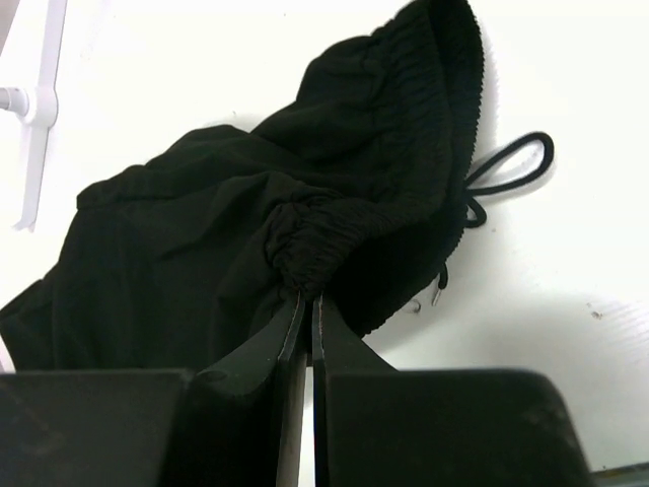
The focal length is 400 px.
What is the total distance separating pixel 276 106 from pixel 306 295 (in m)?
0.225

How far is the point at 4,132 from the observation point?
1.888 ft

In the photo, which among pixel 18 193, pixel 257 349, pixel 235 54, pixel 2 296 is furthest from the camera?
pixel 2 296

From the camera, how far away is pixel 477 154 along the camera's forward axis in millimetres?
247

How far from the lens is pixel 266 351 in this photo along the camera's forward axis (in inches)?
3.47

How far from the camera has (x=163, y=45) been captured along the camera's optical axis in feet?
1.230

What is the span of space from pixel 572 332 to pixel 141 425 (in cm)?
26.0

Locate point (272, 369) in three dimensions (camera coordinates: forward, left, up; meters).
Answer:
(0.077, 0.010, -0.024)

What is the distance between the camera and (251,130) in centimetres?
30.4

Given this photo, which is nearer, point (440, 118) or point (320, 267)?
point (320, 267)

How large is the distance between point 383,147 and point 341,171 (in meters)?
0.032

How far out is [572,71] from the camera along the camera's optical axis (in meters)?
0.215

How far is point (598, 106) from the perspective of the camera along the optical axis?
0.695 ft

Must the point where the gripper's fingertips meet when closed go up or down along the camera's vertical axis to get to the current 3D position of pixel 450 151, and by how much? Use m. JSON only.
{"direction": "up", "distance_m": 0.072}

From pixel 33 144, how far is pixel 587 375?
2.084ft

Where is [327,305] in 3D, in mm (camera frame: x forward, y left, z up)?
(123, 0, -18)

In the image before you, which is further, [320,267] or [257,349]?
[320,267]

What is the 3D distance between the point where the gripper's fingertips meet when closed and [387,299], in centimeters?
6.5

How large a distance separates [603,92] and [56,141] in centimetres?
57.5

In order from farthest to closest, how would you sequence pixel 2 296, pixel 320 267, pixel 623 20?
pixel 2 296
pixel 623 20
pixel 320 267

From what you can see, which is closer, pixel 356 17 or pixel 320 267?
pixel 320 267

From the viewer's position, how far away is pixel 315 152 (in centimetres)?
26.6

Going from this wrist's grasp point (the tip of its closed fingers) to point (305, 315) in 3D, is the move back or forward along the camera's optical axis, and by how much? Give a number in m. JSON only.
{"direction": "back", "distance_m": 0.032}

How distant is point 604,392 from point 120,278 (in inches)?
15.44

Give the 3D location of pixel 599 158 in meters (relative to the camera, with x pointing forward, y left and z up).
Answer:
(0.215, -0.148, 0.047)

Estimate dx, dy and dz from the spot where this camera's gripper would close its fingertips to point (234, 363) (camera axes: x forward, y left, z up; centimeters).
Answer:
(-6.8, 1.4, -0.5)

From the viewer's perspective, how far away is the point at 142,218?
0.342m
